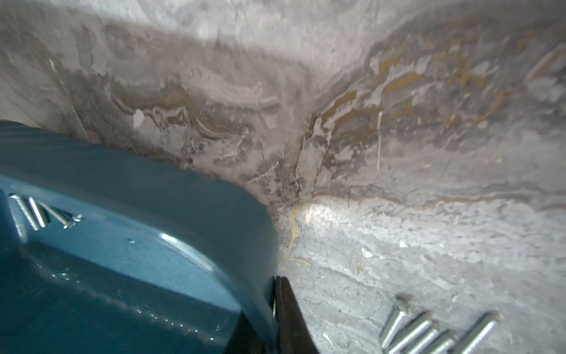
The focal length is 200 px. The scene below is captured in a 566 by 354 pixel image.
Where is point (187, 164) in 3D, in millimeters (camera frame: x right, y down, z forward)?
(-54, -6, 126)

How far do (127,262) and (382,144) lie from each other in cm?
21.4

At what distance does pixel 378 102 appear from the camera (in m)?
0.088

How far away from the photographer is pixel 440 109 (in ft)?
0.275

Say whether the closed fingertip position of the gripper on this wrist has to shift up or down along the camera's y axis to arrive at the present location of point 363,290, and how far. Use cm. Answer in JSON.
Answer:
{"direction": "down", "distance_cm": 2.0}

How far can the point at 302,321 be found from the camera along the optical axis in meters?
0.068

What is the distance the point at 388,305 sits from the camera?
0.424 feet

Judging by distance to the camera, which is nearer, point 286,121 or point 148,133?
point 286,121

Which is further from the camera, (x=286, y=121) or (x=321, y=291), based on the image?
(x=321, y=291)

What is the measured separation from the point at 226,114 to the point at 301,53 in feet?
0.155

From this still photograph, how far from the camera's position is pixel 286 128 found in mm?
103

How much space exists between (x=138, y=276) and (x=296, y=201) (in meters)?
0.163

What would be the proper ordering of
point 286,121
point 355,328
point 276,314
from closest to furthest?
1. point 276,314
2. point 286,121
3. point 355,328

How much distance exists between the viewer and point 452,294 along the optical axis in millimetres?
115

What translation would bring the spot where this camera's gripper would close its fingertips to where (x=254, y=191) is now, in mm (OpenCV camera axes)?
(-12, -41, 26)

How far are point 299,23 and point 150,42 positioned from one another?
77mm

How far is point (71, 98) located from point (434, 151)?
0.697 ft

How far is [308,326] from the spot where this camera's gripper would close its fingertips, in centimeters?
9.0

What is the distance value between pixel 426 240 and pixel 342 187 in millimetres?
53

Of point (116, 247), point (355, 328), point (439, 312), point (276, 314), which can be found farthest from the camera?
point (116, 247)

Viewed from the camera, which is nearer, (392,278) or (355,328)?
(392,278)

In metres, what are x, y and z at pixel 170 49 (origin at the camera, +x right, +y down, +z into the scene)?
(-0.052, -0.060, 0.102)

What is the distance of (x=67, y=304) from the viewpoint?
0.183 metres

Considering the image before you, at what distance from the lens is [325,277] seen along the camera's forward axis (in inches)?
5.24

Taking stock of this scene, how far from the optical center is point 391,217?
0.106 m

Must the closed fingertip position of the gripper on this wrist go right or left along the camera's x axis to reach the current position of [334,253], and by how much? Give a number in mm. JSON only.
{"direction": "right", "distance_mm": 38}

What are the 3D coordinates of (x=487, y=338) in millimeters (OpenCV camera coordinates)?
(129, 91, 118)
